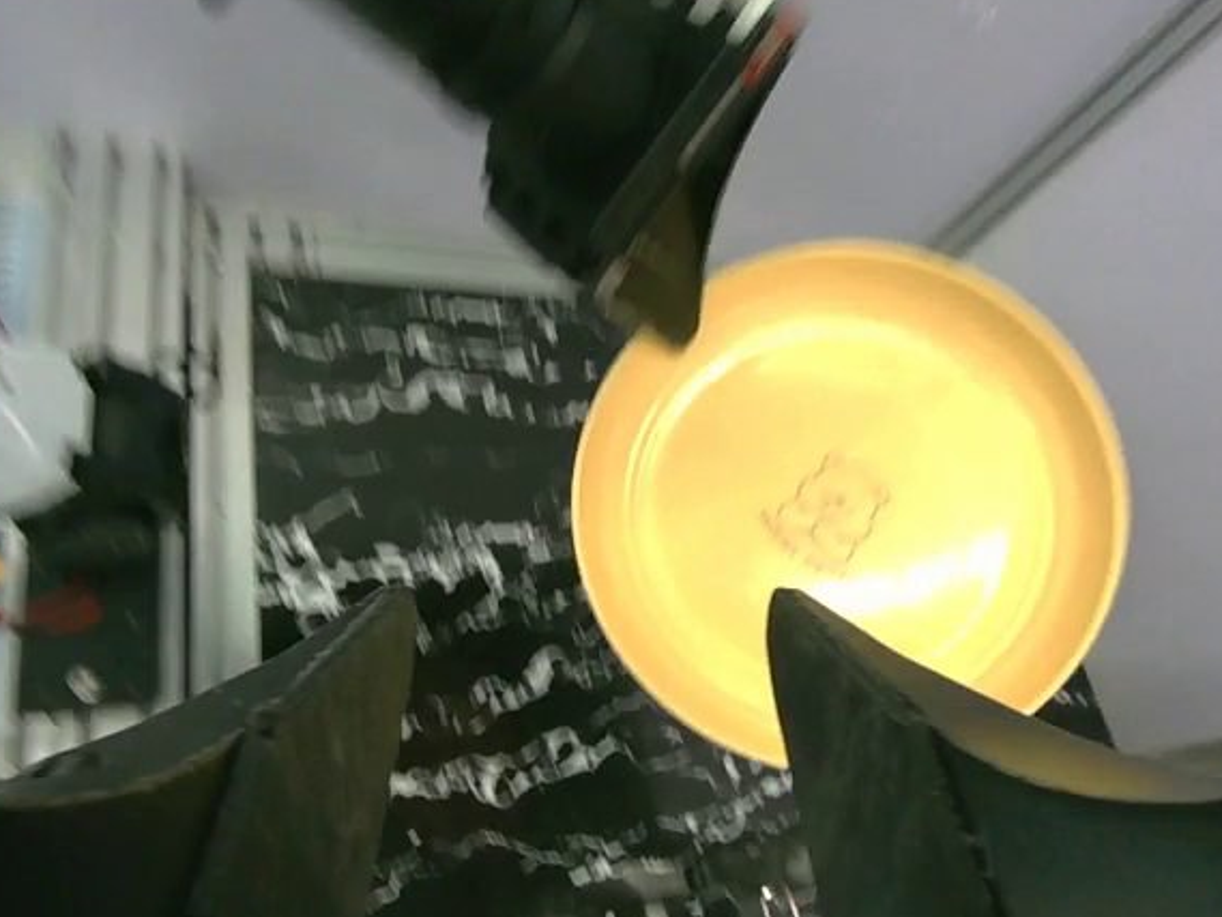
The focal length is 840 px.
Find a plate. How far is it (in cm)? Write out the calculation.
Position in the image: (877, 437)
Endpoints: (576, 552), (1117, 436)
Span in pixels = sqrt((1117 - 576)^2 + (552 - 436)^2) = 553 px
Physical span: about 19.9 cm
Depth = focal length * physical span / span in pixels = 840 * 19.9 / 553 = 30.2 cm
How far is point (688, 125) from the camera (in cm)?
23.8
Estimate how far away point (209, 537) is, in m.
0.52
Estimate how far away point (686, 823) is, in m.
0.56
